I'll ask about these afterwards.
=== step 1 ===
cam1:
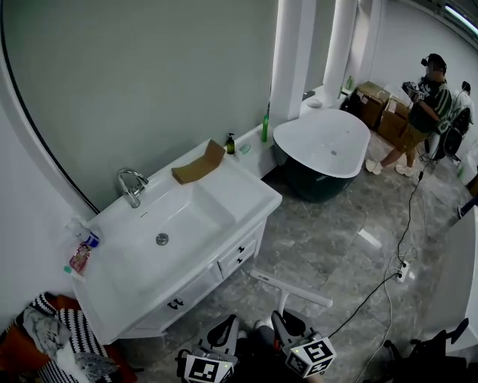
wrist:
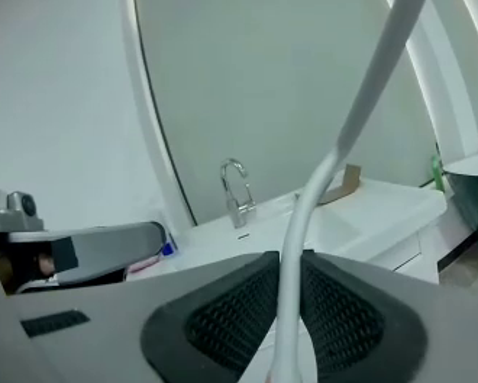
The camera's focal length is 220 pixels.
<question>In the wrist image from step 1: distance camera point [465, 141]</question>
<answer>32 inches</answer>
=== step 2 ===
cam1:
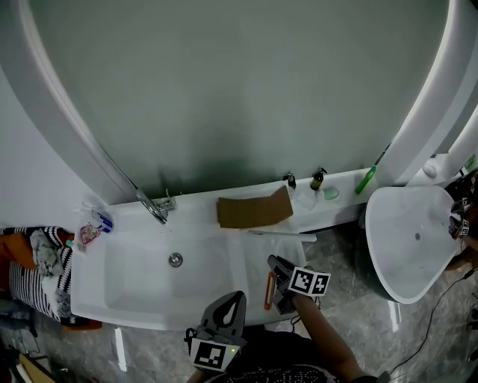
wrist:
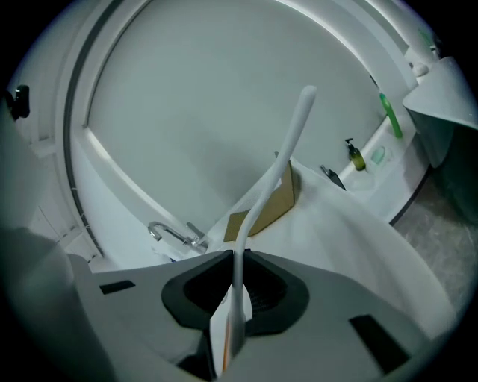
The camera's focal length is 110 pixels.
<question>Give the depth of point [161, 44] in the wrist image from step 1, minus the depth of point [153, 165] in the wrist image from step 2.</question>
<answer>14 inches</answer>
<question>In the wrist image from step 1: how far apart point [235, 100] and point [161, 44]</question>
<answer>19 inches</answer>
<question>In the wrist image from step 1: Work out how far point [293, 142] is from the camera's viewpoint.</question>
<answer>41 inches</answer>
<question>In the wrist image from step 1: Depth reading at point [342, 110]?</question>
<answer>39 inches</answer>
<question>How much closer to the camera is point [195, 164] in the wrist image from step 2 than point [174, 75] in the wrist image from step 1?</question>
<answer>16 inches</answer>
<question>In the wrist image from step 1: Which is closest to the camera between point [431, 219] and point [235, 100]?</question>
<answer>point [431, 219]</answer>
